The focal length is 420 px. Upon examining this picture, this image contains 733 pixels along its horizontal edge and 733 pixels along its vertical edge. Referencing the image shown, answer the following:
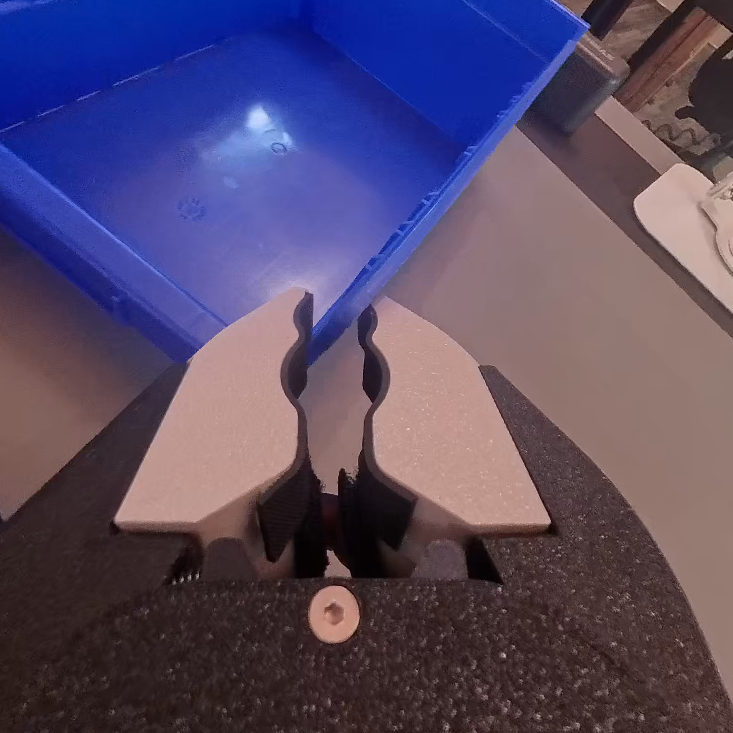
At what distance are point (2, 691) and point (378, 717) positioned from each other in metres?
0.04

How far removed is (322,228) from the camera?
24.0 centimetres

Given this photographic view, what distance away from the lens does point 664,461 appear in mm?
274

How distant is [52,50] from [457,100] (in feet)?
0.82

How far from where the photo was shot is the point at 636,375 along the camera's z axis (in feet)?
0.97

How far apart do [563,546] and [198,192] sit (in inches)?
9.07

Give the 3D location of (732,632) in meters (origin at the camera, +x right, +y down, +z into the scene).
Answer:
(0.184, 0.131, 0.245)

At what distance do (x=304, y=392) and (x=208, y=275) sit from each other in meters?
0.08

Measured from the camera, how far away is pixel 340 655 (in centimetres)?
5.1

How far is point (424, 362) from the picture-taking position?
9.8 cm

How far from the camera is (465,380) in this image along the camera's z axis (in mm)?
94

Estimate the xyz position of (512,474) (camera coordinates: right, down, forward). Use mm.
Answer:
(24, 17, 76)

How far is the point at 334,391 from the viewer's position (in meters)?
0.21

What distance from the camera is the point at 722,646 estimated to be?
0.786 feet

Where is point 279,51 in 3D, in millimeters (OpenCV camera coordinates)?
(-65, -234, 284)

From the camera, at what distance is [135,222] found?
20.0 cm
